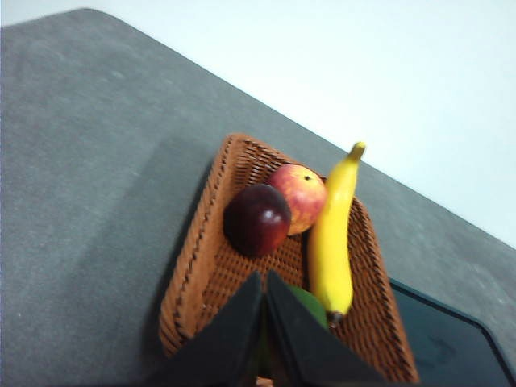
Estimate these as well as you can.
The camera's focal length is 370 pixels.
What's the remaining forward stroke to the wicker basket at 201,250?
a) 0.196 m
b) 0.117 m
b)

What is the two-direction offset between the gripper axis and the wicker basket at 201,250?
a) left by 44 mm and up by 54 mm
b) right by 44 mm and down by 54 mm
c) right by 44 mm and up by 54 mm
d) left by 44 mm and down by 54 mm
d)

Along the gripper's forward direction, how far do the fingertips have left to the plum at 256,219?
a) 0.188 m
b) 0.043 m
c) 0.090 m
a)

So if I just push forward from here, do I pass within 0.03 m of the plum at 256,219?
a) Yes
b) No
b)

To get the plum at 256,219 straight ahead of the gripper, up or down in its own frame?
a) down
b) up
a)

